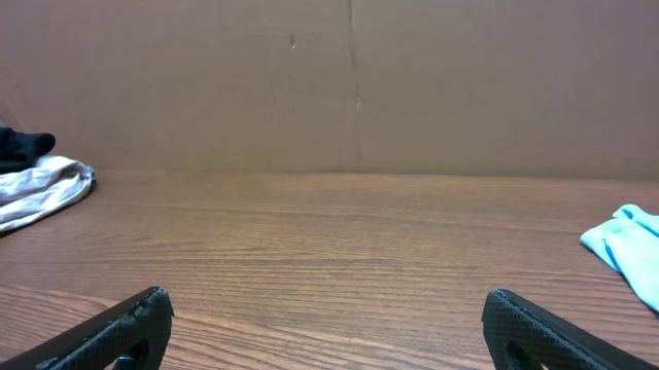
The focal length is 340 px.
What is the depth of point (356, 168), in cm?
65.0
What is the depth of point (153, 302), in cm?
8.6
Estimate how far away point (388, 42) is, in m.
0.533
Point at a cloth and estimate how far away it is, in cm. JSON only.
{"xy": [39, 189], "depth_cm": 59.1}
